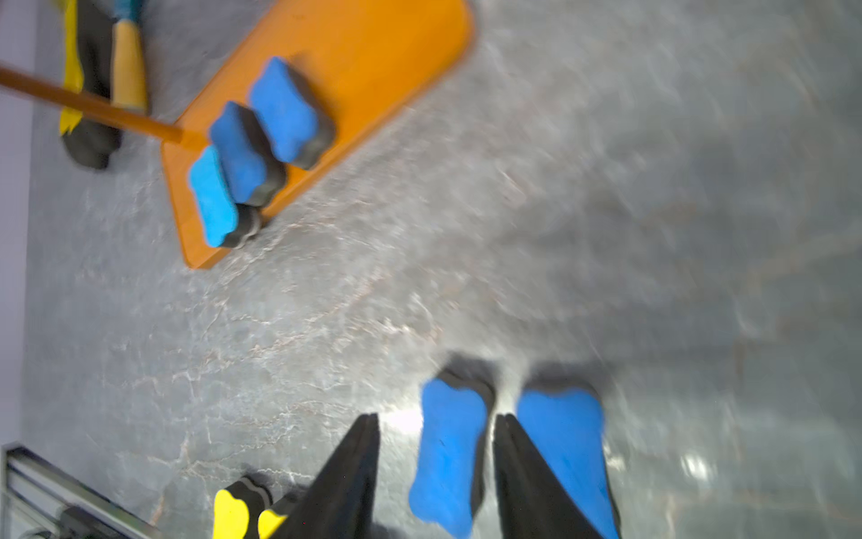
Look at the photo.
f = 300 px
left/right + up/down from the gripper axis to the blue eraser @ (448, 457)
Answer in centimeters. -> The gripper should go 0.7cm to the right and 6.7cm down.
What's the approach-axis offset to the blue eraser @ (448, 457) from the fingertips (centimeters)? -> About 3.6cm, forward only.
